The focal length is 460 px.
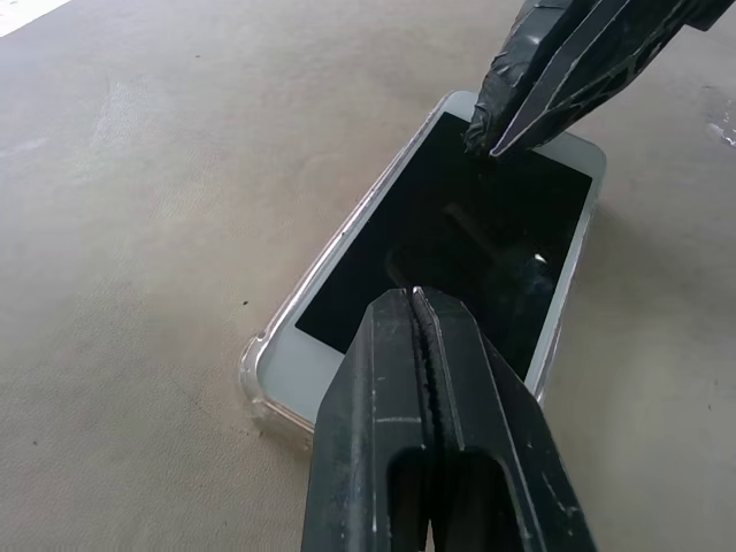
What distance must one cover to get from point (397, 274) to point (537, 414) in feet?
0.204

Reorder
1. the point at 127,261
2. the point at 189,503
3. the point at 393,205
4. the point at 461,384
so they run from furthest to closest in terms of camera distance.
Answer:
1. the point at 393,205
2. the point at 127,261
3. the point at 189,503
4. the point at 461,384

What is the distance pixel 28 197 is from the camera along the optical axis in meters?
0.114

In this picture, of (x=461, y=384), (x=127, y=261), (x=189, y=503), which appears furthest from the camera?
(x=127, y=261)

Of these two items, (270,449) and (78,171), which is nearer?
(270,449)

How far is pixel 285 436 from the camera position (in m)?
0.094

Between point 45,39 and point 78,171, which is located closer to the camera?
point 78,171

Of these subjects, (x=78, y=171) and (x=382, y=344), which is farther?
(x=78, y=171)

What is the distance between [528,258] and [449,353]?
6.6cm

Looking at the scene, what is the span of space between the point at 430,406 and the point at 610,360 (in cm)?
7.7

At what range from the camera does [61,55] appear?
146mm

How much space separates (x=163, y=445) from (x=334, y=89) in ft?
0.413

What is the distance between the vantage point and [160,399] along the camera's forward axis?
93 mm

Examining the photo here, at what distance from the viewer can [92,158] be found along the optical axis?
124 mm

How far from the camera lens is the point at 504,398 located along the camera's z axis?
0.203ft

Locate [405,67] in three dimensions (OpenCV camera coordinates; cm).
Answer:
(1.4, -8.1, 17.5)

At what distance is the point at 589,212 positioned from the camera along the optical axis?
13.6 cm

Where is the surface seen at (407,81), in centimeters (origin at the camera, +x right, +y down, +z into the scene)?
(1.5, -7.3, 17.0)

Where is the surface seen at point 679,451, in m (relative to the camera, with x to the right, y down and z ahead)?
(0.073, 0.042, 0.105)

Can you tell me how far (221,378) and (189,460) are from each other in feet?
0.057

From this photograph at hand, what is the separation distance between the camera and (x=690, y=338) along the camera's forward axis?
0.124 meters

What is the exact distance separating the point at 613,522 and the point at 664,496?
1.5 cm

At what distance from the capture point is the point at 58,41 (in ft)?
0.489
